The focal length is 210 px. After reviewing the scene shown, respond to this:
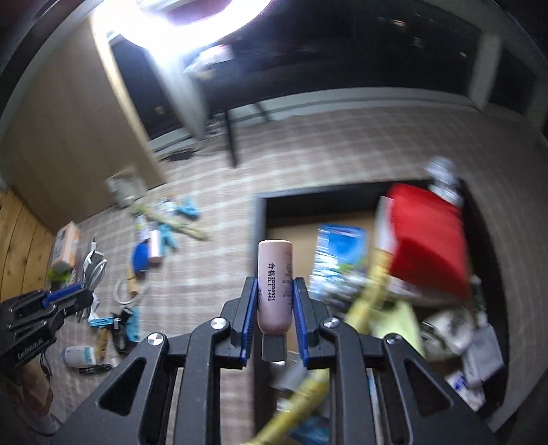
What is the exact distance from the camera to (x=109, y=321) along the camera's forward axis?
0.25 m

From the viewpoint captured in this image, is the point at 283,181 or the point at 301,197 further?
the point at 283,181

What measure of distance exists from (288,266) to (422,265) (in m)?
0.13

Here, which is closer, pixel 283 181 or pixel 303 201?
pixel 303 201

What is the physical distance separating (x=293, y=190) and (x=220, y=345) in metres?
0.21

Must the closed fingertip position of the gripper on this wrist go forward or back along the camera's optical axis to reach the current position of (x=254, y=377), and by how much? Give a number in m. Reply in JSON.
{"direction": "forward", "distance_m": 0.035}

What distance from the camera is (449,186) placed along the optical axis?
0.20 meters

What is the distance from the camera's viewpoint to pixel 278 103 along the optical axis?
0.42 metres

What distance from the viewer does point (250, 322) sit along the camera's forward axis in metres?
0.08

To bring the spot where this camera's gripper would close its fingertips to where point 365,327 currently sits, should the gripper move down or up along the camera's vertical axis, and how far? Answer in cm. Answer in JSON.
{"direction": "down", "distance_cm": 5.8}

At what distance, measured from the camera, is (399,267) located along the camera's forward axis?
0.524 feet

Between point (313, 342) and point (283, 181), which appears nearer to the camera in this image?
point (313, 342)

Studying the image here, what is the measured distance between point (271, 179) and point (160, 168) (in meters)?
0.23

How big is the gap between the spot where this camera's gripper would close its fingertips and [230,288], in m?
0.15

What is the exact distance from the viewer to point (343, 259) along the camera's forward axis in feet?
0.79

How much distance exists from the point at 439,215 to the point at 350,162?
0.612 feet

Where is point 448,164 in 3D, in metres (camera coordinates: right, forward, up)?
(0.247, 0.214, 0.091)

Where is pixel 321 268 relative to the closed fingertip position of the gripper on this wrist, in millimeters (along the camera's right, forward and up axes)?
(55, 115, -12)

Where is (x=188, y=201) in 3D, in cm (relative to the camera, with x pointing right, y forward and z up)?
(-14.8, 33.8, 4.7)

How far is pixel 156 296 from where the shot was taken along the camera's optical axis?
269mm

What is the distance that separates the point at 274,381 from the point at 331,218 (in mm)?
211

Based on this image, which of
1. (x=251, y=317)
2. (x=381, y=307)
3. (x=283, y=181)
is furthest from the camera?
(x=283, y=181)

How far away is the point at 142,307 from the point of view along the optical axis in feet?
0.87

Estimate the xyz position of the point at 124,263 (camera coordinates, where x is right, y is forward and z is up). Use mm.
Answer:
(-272, 310, -64)

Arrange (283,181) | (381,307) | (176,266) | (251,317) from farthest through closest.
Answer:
1. (283,181)
2. (176,266)
3. (381,307)
4. (251,317)

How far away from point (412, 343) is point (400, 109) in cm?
49.6

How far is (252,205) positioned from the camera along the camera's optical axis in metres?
0.31
